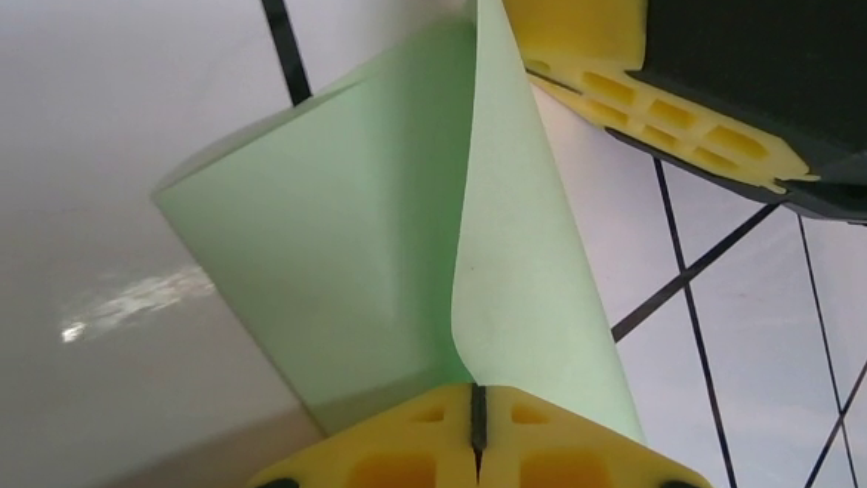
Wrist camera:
The gap between the jaw tips and the paper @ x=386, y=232 is about 3 cm.
